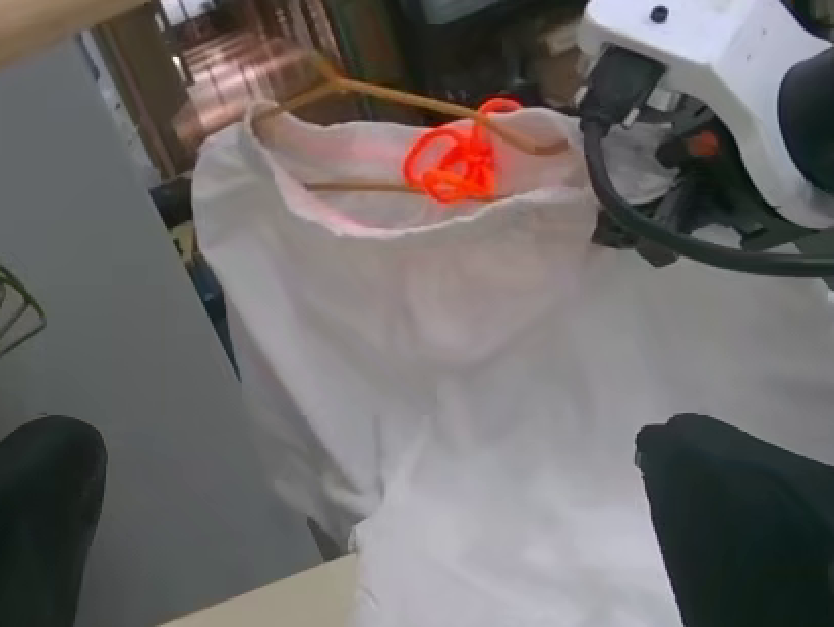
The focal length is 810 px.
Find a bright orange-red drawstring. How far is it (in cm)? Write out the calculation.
Pixel: (462, 174)
Opposite edges: (449, 125), (449, 202)
Size in pixels = 202 - 125 = 77 px
True size ~ 3.7 cm
Depth = focal length * true size / size in pixels = 810 * 3.7 / 77 = 38.9 cm
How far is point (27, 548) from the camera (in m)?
0.07
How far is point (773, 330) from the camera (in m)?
0.36
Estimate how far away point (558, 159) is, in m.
0.35
